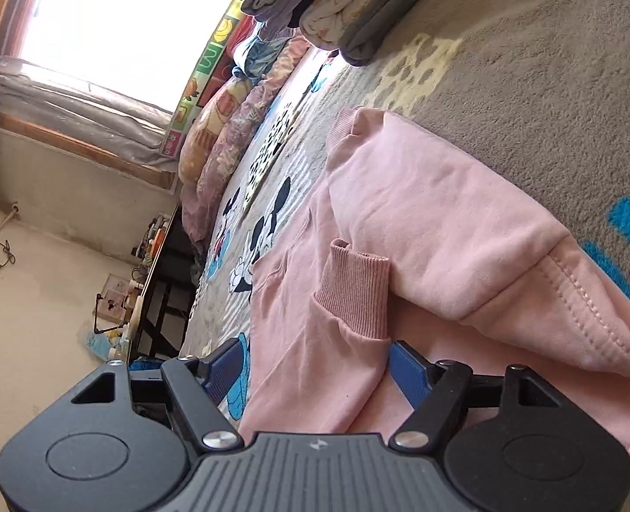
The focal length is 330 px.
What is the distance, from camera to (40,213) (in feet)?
5.961

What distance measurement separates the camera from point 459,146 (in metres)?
0.183

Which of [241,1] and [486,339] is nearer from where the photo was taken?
[486,339]

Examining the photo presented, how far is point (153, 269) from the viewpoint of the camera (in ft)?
5.123

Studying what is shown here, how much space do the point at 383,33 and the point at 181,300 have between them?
7.482 ft

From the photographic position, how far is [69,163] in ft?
5.435

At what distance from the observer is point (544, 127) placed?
126mm

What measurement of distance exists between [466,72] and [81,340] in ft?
6.962

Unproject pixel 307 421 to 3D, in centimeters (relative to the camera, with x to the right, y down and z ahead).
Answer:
(-0.5, 10.9, 19.6)

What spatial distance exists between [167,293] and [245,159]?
1453mm

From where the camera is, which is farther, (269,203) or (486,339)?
(269,203)

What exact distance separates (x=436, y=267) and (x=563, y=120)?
0.103 m

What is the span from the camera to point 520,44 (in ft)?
0.491

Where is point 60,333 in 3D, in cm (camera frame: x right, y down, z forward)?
(-157.3, 46.0, 151.8)

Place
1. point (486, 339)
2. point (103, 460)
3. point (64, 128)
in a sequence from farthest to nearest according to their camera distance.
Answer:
point (64, 128)
point (486, 339)
point (103, 460)

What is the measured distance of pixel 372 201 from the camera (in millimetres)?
201

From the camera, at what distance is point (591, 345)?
0.225 feet

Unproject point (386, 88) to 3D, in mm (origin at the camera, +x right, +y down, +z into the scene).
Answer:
(76, -180, 312)

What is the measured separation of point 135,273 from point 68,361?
76.6cm

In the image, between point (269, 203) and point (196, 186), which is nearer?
point (269, 203)

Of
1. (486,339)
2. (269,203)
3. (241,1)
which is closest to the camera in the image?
(486,339)

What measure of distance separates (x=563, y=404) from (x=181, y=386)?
96mm

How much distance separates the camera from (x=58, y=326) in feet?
5.061
